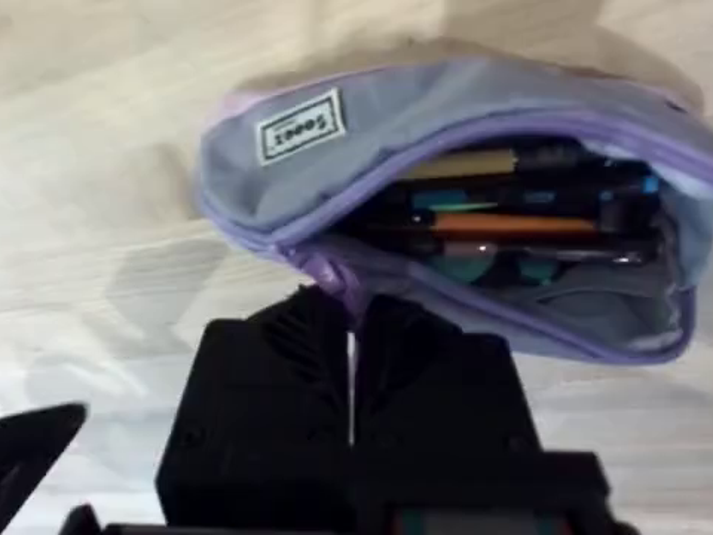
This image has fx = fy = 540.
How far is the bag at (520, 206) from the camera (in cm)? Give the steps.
Real span ≈ 21.7 cm
Endpoints: (201, 146), (712, 242)
Span in pixels = √((712 - 201)² + (242 - 146)²) = 520 px
Depth = focal length · real span / span in pixels = 540 · 21.7 / 520 = 22.5 cm
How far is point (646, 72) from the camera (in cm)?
22.1
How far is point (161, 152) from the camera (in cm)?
29.2
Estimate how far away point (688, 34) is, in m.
0.211
